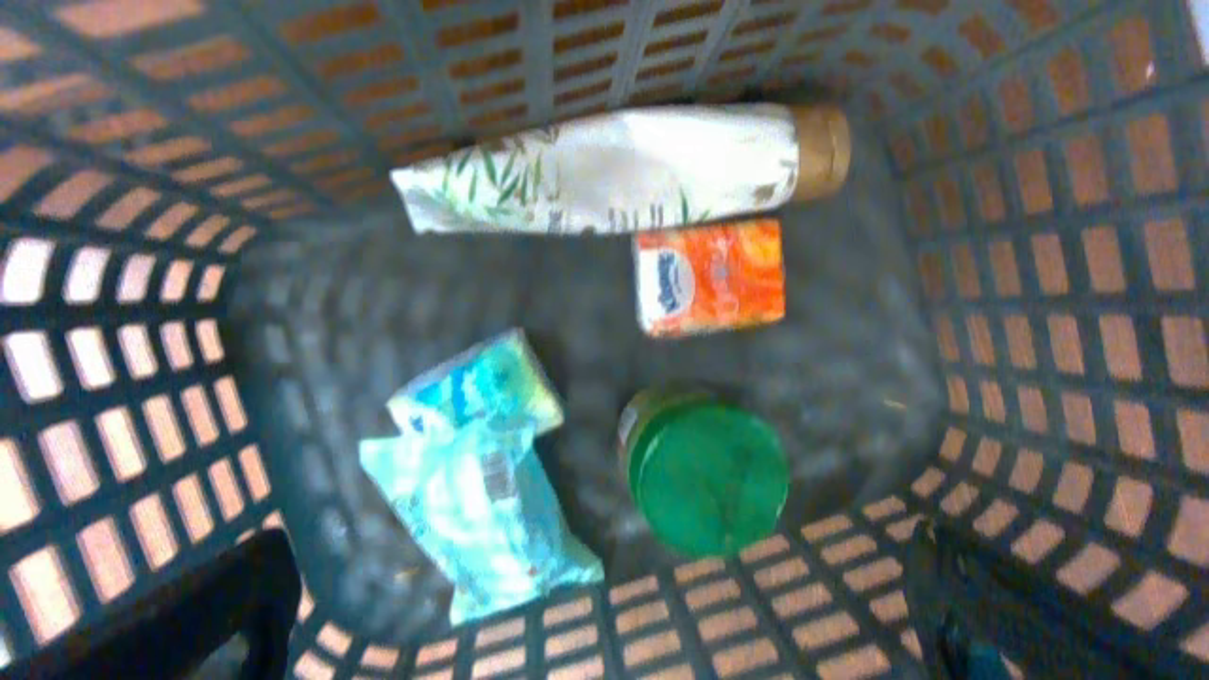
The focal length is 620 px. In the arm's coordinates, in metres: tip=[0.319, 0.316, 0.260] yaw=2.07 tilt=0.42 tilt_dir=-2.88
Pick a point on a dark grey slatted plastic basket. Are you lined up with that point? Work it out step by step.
Dark grey slatted plastic basket: at (212, 121)
Where the gripper would land: (558, 382)
Gap right in the image ≈ -0.109 m
Gap up in the image ≈ 0.094 m
Image right, in the arm's axes = (cos(yaw), sin(yaw)) = (cos(2.07), sin(2.07)) = (-0.479, 0.878)
Image up, in the arm's axes = (-sin(yaw), cos(yaw)) = (-0.878, -0.479)
Move = gap right × image right + gap up × image up = -0.109 × (-0.479, 0.878) + 0.094 × (-0.878, -0.479) = (-0.030, -0.141) m
Goal = tip + move = (0.319, 0.316) + (-0.030, -0.141) = (0.289, 0.175) m
Distance to move = √((-0.030)² + (-0.141)²) = 0.144 m
Lined up (within 0.02 m)? 0.144 ≥ 0.02, so no
